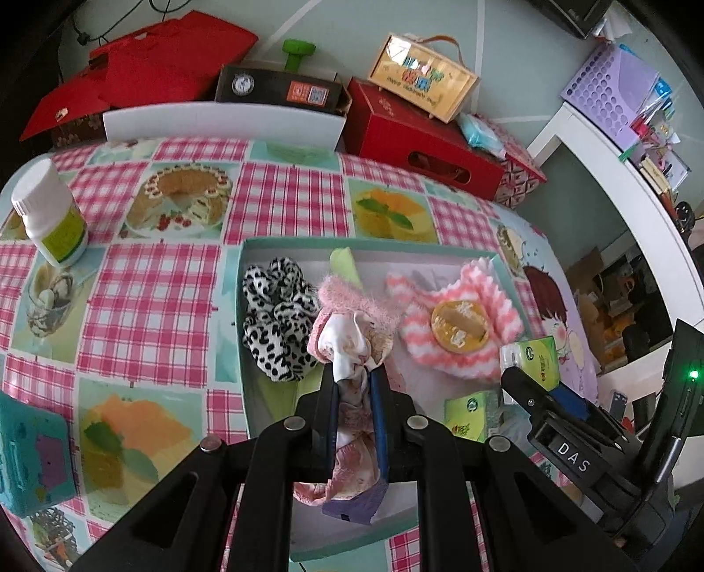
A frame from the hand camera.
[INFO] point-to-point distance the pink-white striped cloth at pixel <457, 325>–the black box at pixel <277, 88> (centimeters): 37.4
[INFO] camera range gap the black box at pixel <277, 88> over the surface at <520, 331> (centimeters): 7.8
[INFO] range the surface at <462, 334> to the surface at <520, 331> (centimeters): 5.5
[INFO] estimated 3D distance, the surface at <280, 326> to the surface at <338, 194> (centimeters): 19.3
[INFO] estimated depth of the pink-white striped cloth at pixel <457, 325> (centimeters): 21.1
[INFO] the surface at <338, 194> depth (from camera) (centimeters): 28.9
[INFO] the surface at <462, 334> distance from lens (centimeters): 20.7
